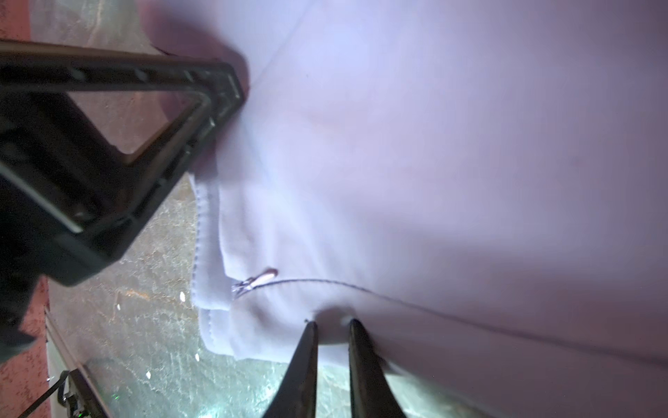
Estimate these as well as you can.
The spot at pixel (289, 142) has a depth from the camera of 9.5 cm.
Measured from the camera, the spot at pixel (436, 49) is 7.0 cm away.
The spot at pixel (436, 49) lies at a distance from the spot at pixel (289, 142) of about 5.8 cm.
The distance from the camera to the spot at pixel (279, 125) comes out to 9.6 cm.
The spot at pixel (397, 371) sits 9.3 cm from the camera.
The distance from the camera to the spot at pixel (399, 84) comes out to 7.5 cm.
